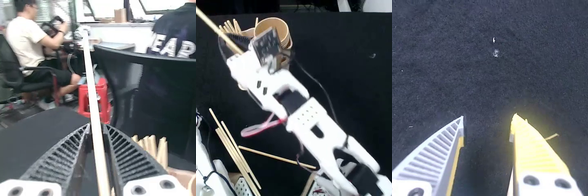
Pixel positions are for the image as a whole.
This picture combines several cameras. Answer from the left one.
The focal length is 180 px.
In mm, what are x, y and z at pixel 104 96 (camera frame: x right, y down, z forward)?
(53, -15, 1557)

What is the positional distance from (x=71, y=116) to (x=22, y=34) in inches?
50.69

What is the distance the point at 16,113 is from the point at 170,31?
183.0cm

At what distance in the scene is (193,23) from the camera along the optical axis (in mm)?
541

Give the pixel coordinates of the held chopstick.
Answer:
[90,81]

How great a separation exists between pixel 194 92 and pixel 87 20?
89.83 inches

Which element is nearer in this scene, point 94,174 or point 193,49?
point 94,174

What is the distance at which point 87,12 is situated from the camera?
2.478 metres

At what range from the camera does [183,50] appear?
558 mm

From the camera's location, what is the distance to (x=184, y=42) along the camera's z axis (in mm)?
553

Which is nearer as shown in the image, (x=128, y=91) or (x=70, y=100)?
(x=128, y=91)

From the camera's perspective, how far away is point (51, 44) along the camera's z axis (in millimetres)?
1730

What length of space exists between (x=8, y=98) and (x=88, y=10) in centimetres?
150.5

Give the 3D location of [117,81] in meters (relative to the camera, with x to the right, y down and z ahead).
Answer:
(0.074, -0.063, 0.720)

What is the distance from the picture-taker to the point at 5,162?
43.6cm

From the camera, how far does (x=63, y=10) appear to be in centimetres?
265.6

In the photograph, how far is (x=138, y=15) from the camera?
2067 mm

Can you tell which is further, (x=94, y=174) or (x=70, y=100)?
(x=70, y=100)
